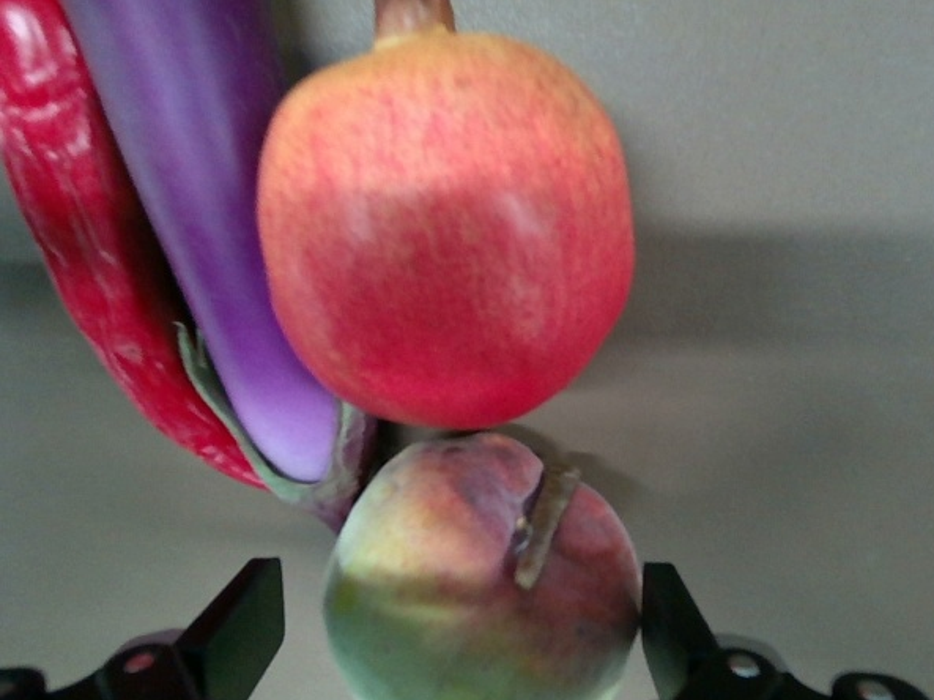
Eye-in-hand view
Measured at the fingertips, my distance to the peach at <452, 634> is 4 cm.
